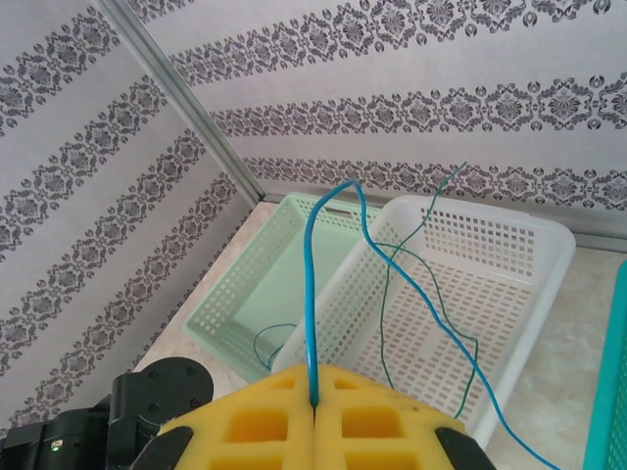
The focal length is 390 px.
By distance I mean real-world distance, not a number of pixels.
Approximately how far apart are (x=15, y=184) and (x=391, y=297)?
25.48 inches

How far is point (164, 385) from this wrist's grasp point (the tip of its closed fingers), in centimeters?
22.2

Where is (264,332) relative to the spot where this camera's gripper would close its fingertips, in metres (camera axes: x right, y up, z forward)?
(-0.089, -0.131, 0.594)

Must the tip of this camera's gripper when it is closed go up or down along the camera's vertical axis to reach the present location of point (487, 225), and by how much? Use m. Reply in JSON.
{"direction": "up", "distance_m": 0.054}

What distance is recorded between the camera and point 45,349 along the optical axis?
2.322 ft

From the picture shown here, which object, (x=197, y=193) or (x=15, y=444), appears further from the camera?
(x=197, y=193)

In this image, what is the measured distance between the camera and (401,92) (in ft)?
1.785

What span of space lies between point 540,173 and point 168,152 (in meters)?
0.702

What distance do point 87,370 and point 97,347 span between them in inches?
1.92

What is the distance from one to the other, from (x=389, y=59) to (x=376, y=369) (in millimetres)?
428

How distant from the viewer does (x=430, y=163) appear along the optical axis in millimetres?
622

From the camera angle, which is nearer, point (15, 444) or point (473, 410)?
point (15, 444)

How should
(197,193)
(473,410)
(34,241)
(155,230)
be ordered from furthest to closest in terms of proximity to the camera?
1. (197,193)
2. (155,230)
3. (34,241)
4. (473,410)

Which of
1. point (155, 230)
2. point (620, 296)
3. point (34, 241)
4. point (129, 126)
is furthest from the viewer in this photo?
point (155, 230)

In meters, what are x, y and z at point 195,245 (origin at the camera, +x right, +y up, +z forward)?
(-0.281, -0.015, 0.917)

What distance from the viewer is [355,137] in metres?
0.669

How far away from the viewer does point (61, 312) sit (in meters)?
0.718

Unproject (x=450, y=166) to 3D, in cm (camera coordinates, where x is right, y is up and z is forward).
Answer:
(21.5, 11.4, 60.7)

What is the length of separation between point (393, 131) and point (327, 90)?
0.124 metres

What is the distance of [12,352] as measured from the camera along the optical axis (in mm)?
669

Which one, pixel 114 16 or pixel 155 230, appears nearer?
pixel 114 16

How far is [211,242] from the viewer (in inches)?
37.35

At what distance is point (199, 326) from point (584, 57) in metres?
0.663

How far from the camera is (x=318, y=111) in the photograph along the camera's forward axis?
0.662 metres

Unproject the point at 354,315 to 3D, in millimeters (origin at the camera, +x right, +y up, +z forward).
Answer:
(60, -114, 575)

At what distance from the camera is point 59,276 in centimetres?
70.6

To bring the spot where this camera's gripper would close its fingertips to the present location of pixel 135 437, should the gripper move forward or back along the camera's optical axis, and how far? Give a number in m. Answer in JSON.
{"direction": "forward", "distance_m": 0.158}
